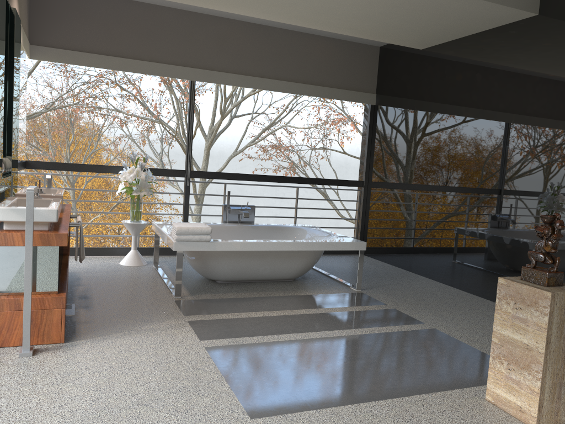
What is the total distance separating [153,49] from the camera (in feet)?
19.0

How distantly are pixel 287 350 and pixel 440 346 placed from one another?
3.77ft

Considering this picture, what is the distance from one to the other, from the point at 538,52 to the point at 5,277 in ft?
15.6

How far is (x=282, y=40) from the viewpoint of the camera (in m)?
6.40

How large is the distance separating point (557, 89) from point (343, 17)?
215 centimetres

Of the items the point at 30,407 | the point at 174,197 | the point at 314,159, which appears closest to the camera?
the point at 30,407

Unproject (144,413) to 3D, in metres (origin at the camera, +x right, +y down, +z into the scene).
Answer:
(-0.66, 0.98, 2.33)

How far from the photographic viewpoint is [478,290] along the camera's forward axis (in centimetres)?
513

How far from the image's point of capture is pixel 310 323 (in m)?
3.85

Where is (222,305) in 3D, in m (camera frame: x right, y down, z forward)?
(-0.51, 0.84, 4.17)

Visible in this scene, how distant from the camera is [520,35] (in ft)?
15.5

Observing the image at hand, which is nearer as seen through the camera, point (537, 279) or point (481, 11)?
point (537, 279)

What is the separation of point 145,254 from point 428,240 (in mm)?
3453

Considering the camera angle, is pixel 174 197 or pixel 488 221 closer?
pixel 488 221

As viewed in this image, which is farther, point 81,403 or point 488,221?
point 488,221

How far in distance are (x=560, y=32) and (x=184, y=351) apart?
13.6 ft

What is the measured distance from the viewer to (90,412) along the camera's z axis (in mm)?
2304

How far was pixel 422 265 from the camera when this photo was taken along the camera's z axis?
19.6 feet

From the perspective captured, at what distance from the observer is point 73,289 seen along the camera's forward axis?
4.36m

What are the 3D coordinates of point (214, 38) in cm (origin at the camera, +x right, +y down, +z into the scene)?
(-84, -208, 606)

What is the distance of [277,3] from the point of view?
4745 mm

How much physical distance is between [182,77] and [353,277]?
124 inches

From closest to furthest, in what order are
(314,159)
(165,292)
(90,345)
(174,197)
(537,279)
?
(537,279)
(90,345)
(165,292)
(174,197)
(314,159)
